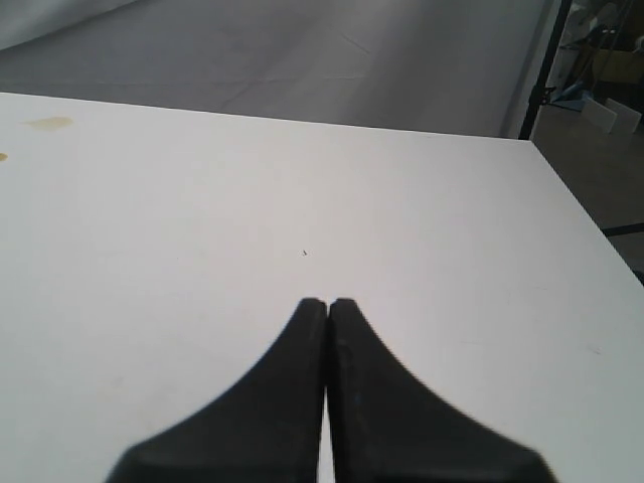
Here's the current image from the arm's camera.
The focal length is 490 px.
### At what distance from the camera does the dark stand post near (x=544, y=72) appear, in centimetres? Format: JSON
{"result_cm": 116.6}

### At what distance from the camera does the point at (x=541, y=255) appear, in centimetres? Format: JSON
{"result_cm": 48.5}

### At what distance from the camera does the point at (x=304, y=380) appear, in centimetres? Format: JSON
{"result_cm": 7.9}

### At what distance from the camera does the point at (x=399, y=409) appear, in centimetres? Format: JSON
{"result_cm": 7.0}

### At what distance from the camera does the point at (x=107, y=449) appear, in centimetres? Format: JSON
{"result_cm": 28.4}

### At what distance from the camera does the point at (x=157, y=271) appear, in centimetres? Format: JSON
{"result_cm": 40.9}

